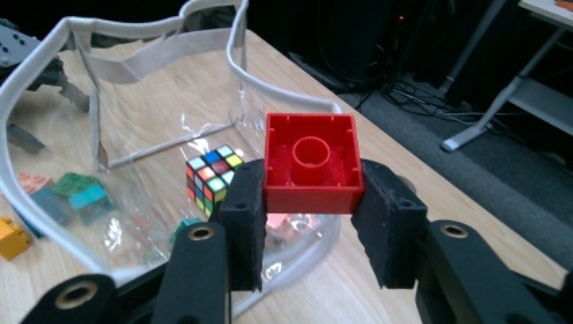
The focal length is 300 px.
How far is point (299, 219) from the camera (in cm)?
36.9
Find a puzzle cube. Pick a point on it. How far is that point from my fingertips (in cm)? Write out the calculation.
Where the fingertips would meet: pixel (309, 179), depth ≈ 11.2 cm
Puzzle cube: pixel (210, 169), depth ≈ 32.6 cm
Ahead = object depth - fingertip depth = 32.6 - 11.2 = 21.4 cm
Right of the fingertips ≈ -9.3 cm
Down from the fingertips ≈ 0.1 cm
Straight-line distance = sqrt(ahead^2 + right^2 + down^2) = sqrt(21.4^2 + (-9.3)^2 + 0.1^2) = 23.3 cm
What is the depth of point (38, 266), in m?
0.281
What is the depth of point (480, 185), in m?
1.467
